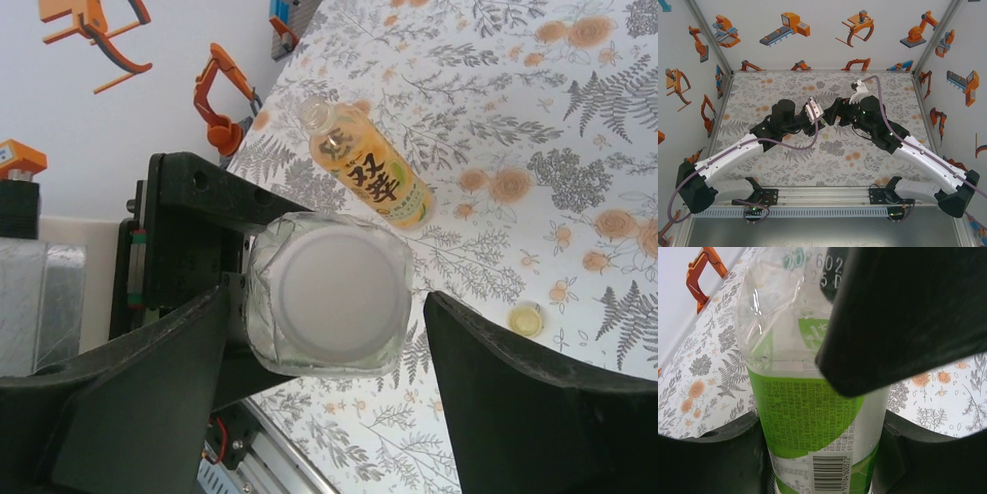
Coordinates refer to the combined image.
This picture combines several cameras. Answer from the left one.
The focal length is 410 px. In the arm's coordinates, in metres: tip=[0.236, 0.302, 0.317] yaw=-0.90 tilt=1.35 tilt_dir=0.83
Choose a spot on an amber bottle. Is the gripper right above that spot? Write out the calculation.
Amber bottle: pixel (367, 176)
Spot straight below the gripper: (509, 378)
Gap right in the picture ≈ -0.069 m
Gap up in the picture ≈ 0.172 m
Picture right, in the arm's axes = (cos(yaw), sin(yaw)) = (cos(-0.90), sin(-0.90)) = (0.622, -0.783)
Picture up, in the arm's axes = (-sin(yaw), cos(yaw)) = (0.783, 0.622)
Move = gap right × picture right + gap up × picture up = -0.069 × (0.622, -0.783) + 0.172 × (0.783, 0.622) = (0.092, 0.161) m
Goal = tip + move = (0.236, 0.302) + (0.092, 0.161) = (0.328, 0.463) m
Length of the move = √(0.092² + 0.161²) = 0.185 m
Lined up (within 0.02 m)? 0.185 ≥ 0.02, so no
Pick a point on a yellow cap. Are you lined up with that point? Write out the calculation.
Yellow cap: pixel (526, 320)
Spot straight below the gripper: (509, 378)
Gap right in the picture ≈ 0.025 m
Gap up in the picture ≈ 0.051 m
Picture right, in the arm's axes = (cos(yaw), sin(yaw)) = (cos(-0.90), sin(-0.90)) = (0.622, -0.783)
Picture up, in the arm's axes = (-sin(yaw), cos(yaw)) = (0.783, 0.622)
Move = gap right × picture right + gap up × picture up = 0.025 × (0.622, -0.783) + 0.051 × (0.783, 0.622) = (0.055, 0.012) m
Goal = tip + move = (0.236, 0.302) + (0.055, 0.012) = (0.291, 0.314) m
Length of the move = √(0.055² + 0.012²) = 0.056 m
Lined up (within 0.02 m)? 0.056 ≥ 0.02, so no
